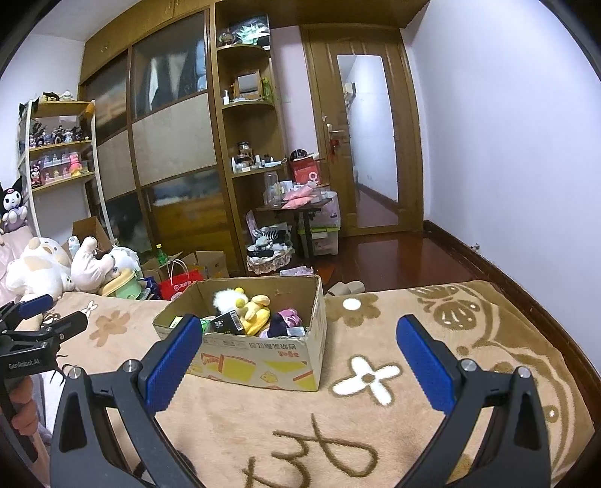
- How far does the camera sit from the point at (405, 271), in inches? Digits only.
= 55.6
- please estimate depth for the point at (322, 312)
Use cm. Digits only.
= 34.5
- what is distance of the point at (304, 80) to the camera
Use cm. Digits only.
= 154.5
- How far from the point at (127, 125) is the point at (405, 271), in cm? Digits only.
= 221.9
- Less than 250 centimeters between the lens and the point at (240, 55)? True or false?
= True
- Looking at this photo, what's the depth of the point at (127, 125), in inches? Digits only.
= 45.2
